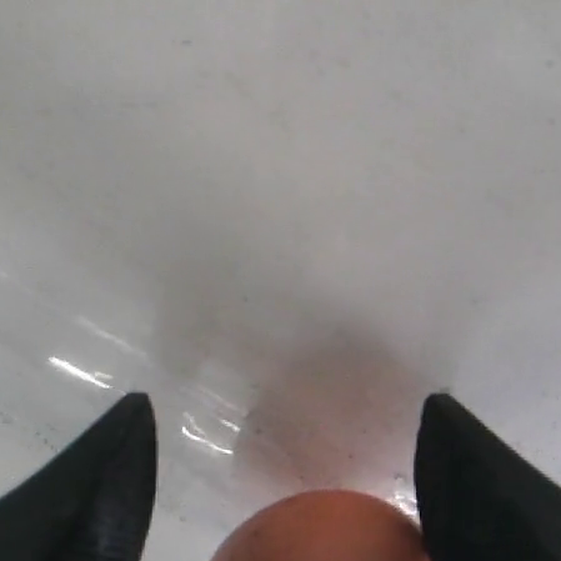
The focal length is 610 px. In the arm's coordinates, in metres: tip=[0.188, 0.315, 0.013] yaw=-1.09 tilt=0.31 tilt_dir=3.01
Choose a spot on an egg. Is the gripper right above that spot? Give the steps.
Egg: at (320, 550)
Spot straight below the gripper: (298, 400)
Gap right in the picture ≈ 0.008 m
Gap up in the picture ≈ -0.006 m
Picture right, in the arm's axes = (cos(yaw), sin(yaw)) = (cos(-1.09), sin(-1.09)) = (0.462, -0.887)
Picture up, in the arm's axes = (-sin(yaw), cos(yaw)) = (0.887, 0.462)
Move = gap right × picture right + gap up × picture up = 0.008 × (0.462, -0.887) + (-0.006) × (0.887, 0.462) = (-0.002, -0.010) m
New position = tip + move = (0.188, 0.315) + (-0.002, -0.010) = (0.186, 0.305) m
Length of the move = √((-0.002)² + (-0.010)²) = 0.010 m
Lined up (within 0.02 m)? 0.010 < 0.02, so yes
